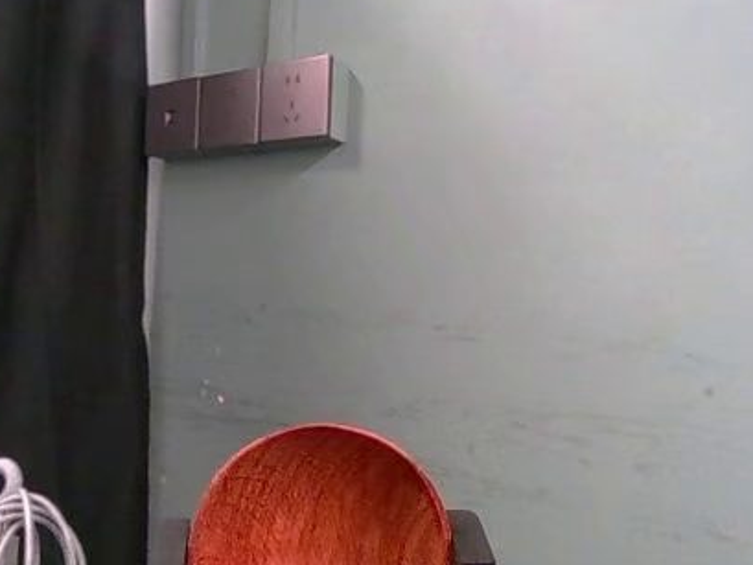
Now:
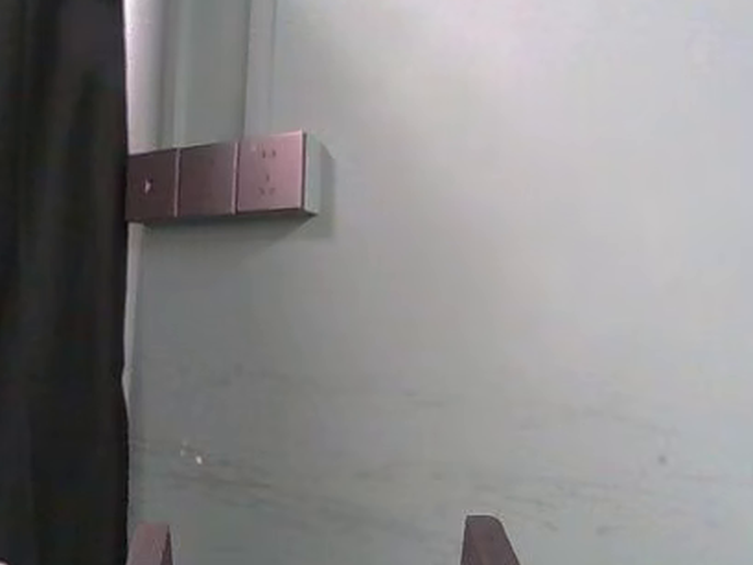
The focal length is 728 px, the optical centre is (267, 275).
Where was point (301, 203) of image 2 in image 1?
[326, 130]
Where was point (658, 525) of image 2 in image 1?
[701, 461]
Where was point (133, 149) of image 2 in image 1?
[153, 80]
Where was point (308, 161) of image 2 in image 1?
[334, 86]
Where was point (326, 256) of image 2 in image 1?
[353, 187]
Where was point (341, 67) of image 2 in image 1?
out of view
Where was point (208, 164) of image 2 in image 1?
[231, 93]
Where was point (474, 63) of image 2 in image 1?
out of view
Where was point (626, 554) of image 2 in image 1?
[667, 491]
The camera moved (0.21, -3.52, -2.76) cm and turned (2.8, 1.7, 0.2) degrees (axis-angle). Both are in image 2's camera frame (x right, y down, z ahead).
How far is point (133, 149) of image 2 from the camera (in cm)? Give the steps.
Same point in image 1: (153, 80)
Lens distortion: small
Corrected for the turn = (153, 80) rotated by (-2.8, -1.7, -0.2) degrees = (132, 117)
Parallax in y = 117 - 149 = -32 px
Pixels from centre = 117 - 275 = -158 px
Depth = (focal length * move down - pixels from centre * move ahead) / parallax = (728 * (-3.52) - (-158) * (-2.76)) / (-32) = (-2562.56 - 436.08) / (-32) = -2998.64 / (-32) = 93.7 cm
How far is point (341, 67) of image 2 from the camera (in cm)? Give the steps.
Same point in image 1: out of view, so can't triangulate
Depth by eye ~ 80.3 cm
